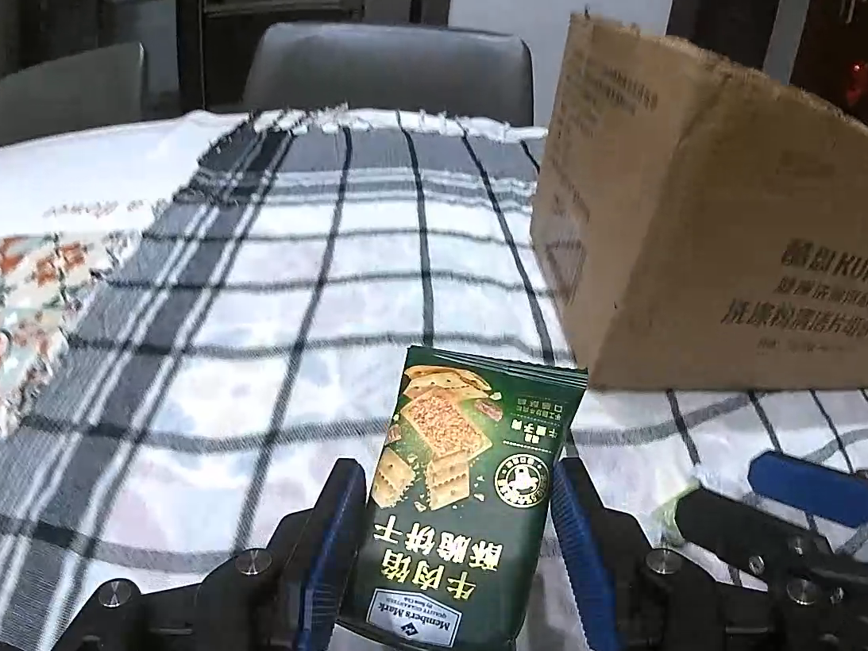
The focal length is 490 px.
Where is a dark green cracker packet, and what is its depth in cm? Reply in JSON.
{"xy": [464, 506], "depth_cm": 11.3}
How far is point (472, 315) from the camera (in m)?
0.255
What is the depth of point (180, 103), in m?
1.228
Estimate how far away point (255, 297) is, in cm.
24.6
